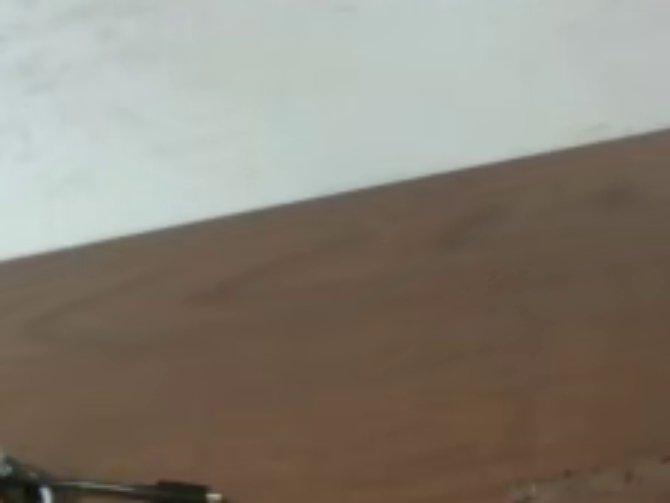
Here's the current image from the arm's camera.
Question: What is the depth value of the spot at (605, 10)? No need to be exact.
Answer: About 22 inches.

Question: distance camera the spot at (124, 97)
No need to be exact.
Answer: About 24 inches.

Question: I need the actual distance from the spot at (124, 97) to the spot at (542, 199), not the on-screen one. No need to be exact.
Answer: About 10 inches.

